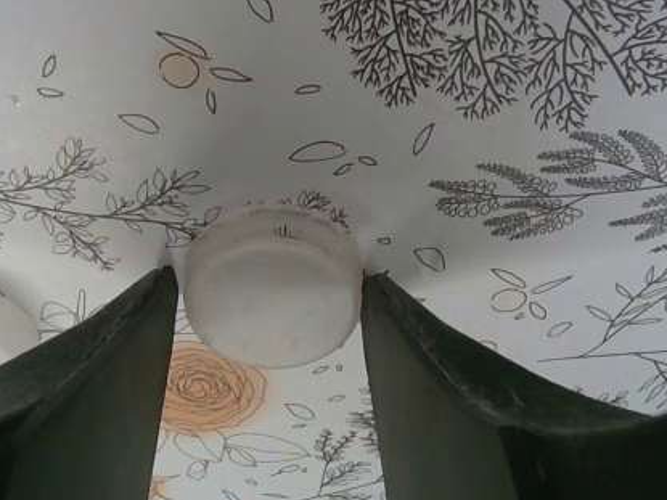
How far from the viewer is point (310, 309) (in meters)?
0.138

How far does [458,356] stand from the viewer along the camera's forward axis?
0.315 ft

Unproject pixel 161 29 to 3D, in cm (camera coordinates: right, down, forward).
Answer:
(-3.1, -4.0, 10.9)

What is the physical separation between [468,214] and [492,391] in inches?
2.56

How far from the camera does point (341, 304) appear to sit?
0.138 m

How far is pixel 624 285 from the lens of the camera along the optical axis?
157mm

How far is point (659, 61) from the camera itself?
0.394 feet

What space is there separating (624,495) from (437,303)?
0.110 meters

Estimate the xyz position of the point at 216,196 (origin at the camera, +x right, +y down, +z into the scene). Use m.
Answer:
(-0.025, -0.011, 0.133)

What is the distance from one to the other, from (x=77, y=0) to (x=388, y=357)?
8.4 centimetres

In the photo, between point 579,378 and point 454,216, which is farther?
point 579,378

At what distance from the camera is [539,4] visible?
111mm

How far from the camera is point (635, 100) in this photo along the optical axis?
0.125 metres

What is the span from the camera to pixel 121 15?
0.350 feet

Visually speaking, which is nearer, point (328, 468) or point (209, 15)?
point (209, 15)

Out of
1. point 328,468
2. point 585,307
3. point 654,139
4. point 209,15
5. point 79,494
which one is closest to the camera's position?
point 79,494

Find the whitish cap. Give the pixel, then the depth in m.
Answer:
[272,282], 0.133 m

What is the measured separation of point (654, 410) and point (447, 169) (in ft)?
0.346
